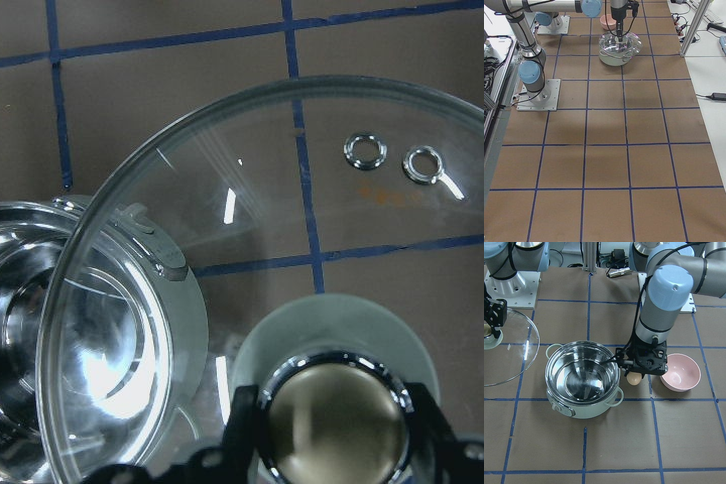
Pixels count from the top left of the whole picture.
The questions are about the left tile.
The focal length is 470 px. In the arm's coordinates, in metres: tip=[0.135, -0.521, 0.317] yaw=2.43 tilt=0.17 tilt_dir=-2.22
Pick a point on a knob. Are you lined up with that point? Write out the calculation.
Knob: pixel (335, 424)
Spot straight below the gripper: (329, 410)
Offset right in the picture ≈ 0.001 m
Offset up in the picture ≈ 0.003 m
Picture right, in the arm's axes = (cos(yaw), sin(yaw)) = (cos(2.43), sin(2.43)) = (-0.757, 0.653)
Picture up, in the arm's axes = (-sin(yaw), cos(yaw)) = (-0.653, -0.757)
Move = offset right × picture right + offset up × picture up = 0.001 × (-0.757, 0.653) + 0.003 × (-0.653, -0.757) = (-0.003, -0.002) m
Goal = tip + move = (0.135, -0.521) + (-0.003, -0.002) = (0.132, -0.523) m
Distance to move = √((-0.003)² + (-0.002)²) = 0.004 m
Lined up (within 0.02 m)? 0.004 < 0.02, so yes
